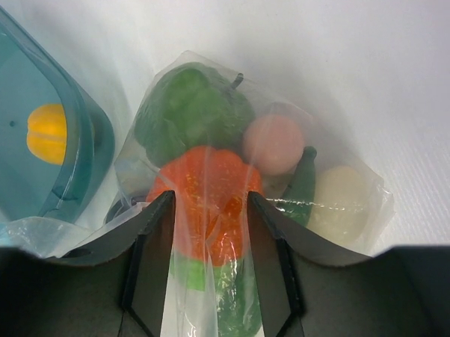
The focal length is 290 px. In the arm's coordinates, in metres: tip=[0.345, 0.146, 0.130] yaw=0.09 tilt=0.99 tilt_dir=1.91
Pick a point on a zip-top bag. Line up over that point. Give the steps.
Zip-top bag: pixel (330, 154)
Going straight down, the gripper lands at: (226, 196)
Gap right in the image ≈ 0.059 m
Gap up in the image ≈ 0.031 m
Image right, in the arm's axes = (cos(yaw), sin(yaw)) = (cos(0.09), sin(0.09)) = (0.996, 0.090)
Image up, in the arm's axes = (-sin(yaw), cos(yaw)) = (-0.090, 0.996)
Move = gap right × image right + gap up × image up = 0.059 × (0.996, 0.090) + 0.031 × (-0.090, 0.996) = (0.056, 0.036) m
New position = tip + move = (0.345, 0.146) + (0.056, 0.036) = (0.401, 0.182) m
Distance to move = √(0.056² + 0.036²) = 0.067 m
Lined up before moving (within 0.02 m)? 0.067 ≥ 0.02, so no
